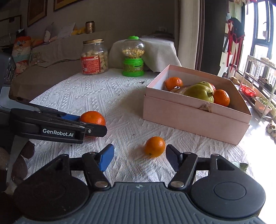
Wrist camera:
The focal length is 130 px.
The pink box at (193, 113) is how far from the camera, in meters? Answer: 0.201m.
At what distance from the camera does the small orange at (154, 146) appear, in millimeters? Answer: 169mm.
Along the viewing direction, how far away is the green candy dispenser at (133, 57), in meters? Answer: 0.428m.
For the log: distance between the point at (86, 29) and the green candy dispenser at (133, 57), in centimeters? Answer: 106.7cm.
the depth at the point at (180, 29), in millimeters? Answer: 512mm.
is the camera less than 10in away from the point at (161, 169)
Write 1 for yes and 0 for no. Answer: 1
